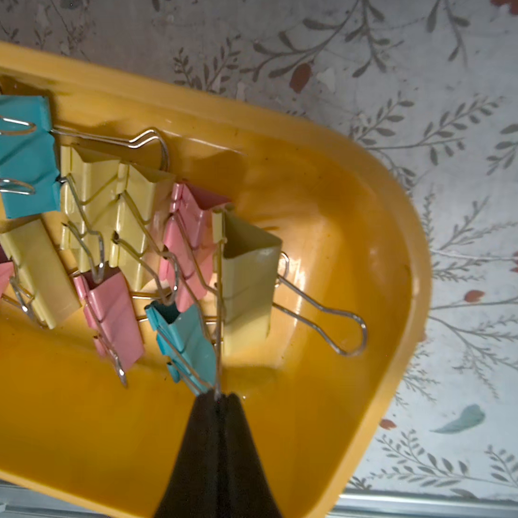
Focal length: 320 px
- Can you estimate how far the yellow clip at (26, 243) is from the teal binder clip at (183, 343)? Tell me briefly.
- 90 millimeters or so.
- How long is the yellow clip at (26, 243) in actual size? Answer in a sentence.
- It's about 50 millimeters long.
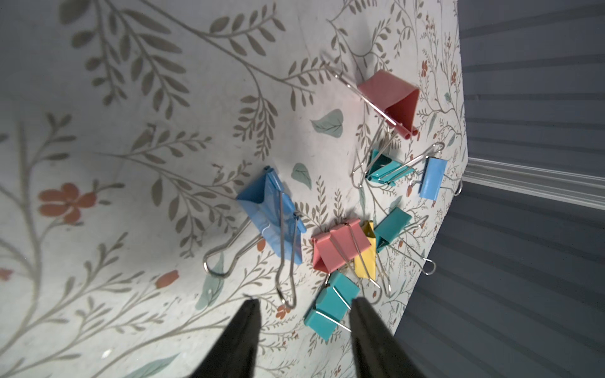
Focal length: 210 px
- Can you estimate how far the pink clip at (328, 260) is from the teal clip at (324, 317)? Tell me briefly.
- 58 millimeters or so.
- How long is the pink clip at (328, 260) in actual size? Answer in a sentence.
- It's about 48 millimeters long.
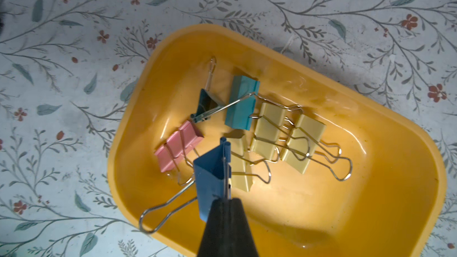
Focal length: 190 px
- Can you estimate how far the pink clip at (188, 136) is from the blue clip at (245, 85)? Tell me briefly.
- 77 millimeters or so.
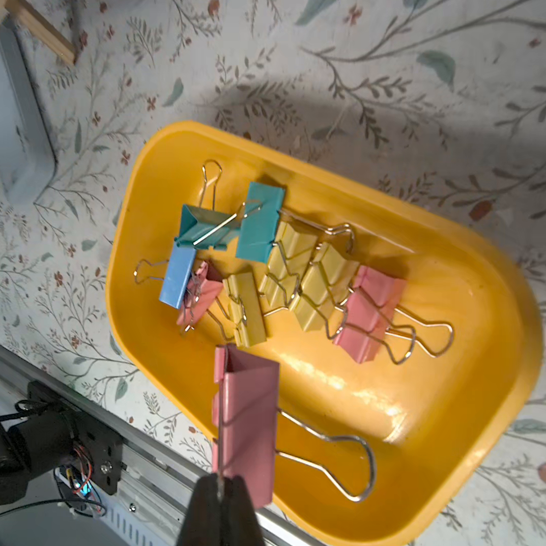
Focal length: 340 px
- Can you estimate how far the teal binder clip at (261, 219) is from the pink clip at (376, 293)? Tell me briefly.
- 89 millimeters or so.
